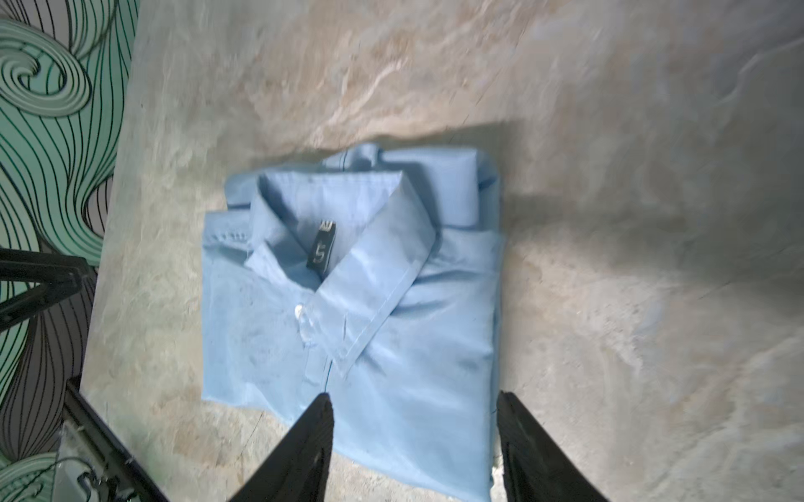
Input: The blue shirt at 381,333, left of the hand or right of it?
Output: Left
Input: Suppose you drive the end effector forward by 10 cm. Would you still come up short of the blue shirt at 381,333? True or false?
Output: False
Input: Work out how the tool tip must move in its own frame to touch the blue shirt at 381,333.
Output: 1.7 cm left, 3.4 cm down, 7.0 cm forward
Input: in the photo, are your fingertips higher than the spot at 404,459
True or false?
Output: True
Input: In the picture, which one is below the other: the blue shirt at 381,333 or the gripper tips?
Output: The gripper tips
